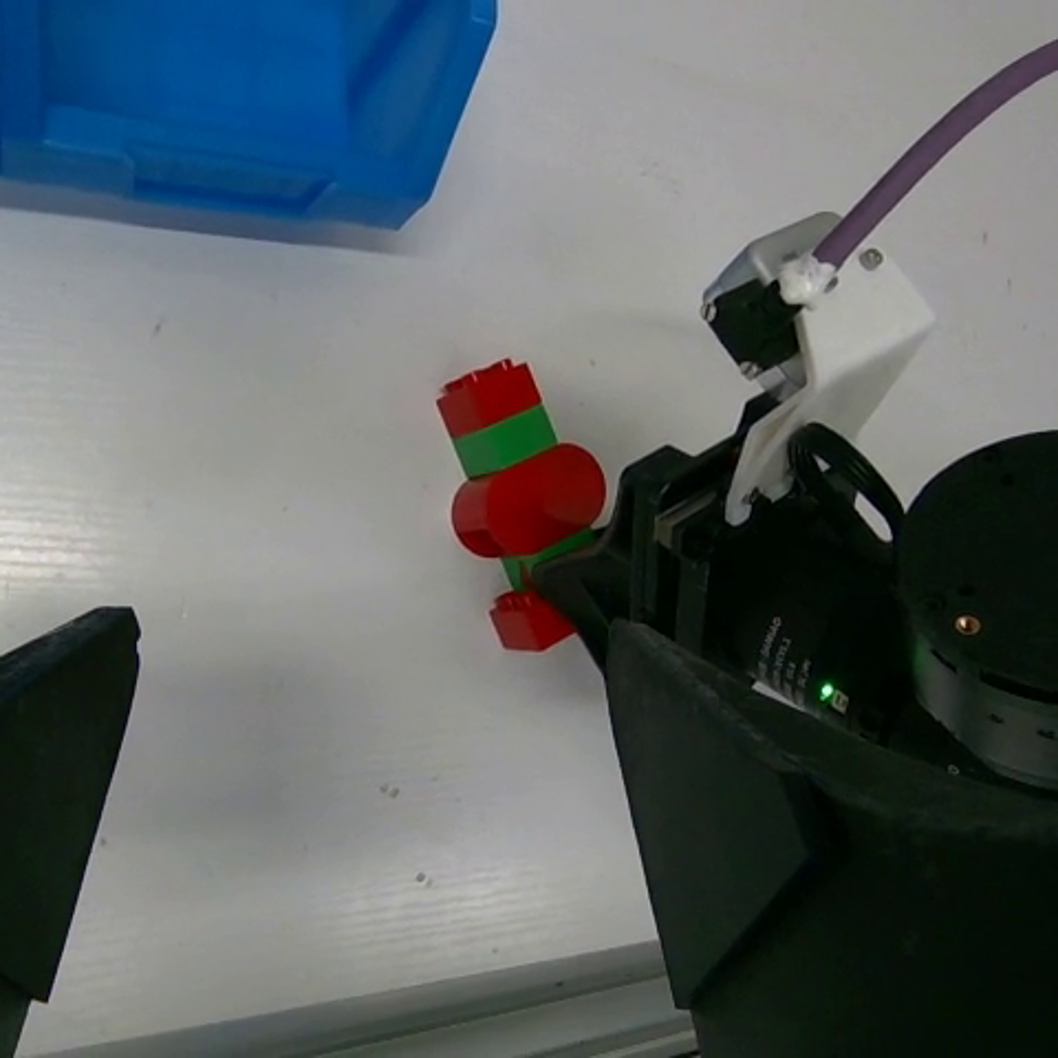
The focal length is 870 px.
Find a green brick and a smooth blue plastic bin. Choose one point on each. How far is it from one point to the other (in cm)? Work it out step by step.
Green brick: pixel (492, 450), depth: about 36.4 cm
Smooth blue plastic bin: pixel (285, 109), depth: about 36.7 cm
Gap in the image plane: about 17.1 cm
Depth gap = 36.7 - 36.4 = 0.3 cm
Distance = sqrt(gap in the image plane^2 + depth gap^2) = sqrt(17.1^2 + 0.3^2) = 17.1 cm
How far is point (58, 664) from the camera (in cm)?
11.7
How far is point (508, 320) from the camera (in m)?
0.406
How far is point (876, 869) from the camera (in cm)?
6.5
